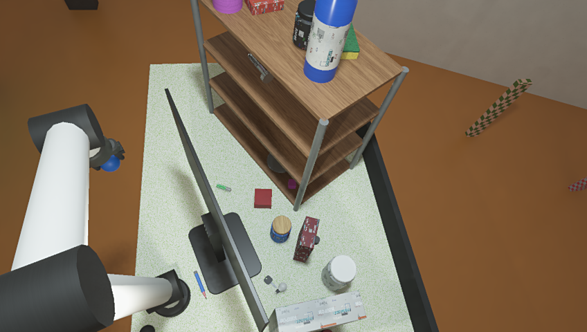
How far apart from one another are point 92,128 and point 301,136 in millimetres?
477

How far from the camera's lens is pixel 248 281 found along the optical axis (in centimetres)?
54.5

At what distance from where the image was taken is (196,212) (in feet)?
3.529

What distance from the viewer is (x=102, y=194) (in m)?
1.918

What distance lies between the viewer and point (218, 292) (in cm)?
95.7

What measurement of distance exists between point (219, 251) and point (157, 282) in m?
0.253

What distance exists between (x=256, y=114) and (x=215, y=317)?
24.62 inches

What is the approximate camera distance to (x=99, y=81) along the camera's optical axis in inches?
91.15

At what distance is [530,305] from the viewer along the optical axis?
1890 mm

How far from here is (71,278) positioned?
268mm

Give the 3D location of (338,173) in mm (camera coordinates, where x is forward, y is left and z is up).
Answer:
(1195, -162, -29)

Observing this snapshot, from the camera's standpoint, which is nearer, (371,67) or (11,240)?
(371,67)

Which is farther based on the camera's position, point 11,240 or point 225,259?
point 11,240

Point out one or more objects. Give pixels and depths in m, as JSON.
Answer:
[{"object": "box", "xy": [318, 313], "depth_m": 0.671}, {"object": "jar", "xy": [338, 272], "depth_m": 0.905}, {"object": "block", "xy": [263, 198], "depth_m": 1.091}]

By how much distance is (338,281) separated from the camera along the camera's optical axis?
0.904 metres

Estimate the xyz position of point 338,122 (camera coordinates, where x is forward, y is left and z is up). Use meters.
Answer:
(0.903, -0.124, 0.121)

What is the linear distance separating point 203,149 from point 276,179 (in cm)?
29.0
